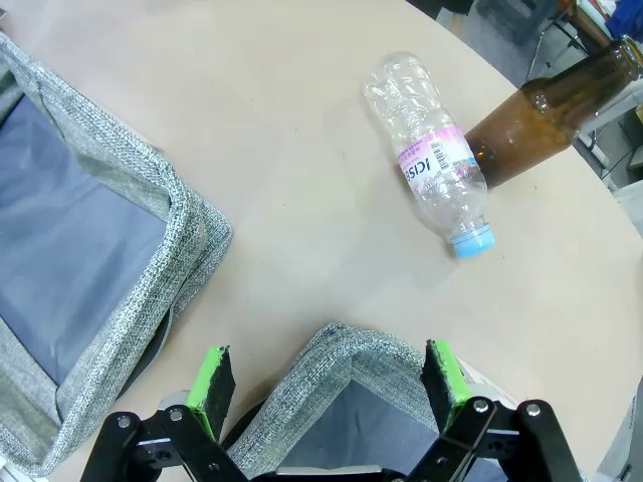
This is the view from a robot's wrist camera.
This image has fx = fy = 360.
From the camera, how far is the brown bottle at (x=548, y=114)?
around 20.0 centimetres
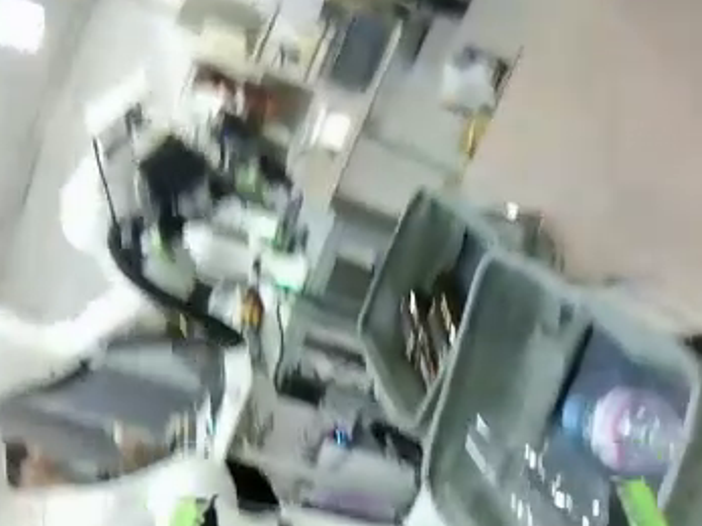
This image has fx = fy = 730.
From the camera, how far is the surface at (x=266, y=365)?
around 258.2 centimetres
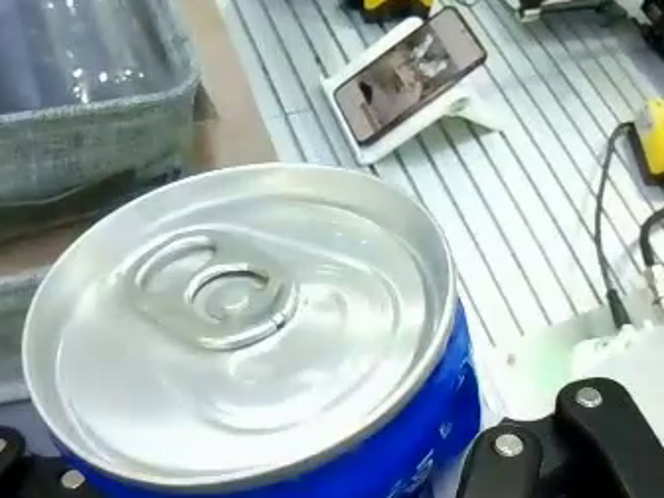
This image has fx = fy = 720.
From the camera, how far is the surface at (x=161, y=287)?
around 12.0 centimetres
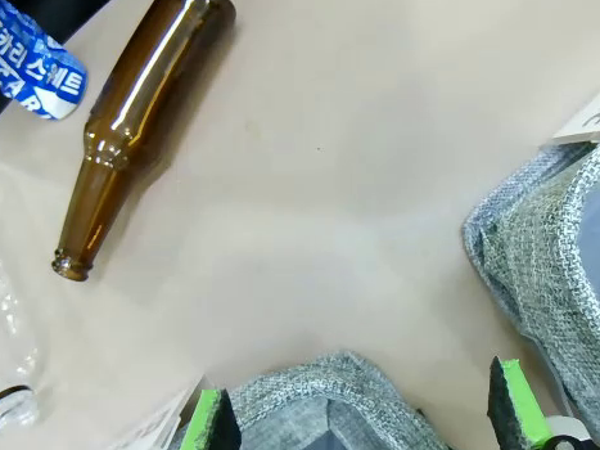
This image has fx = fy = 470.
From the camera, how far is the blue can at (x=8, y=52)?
around 24.6 centimetres
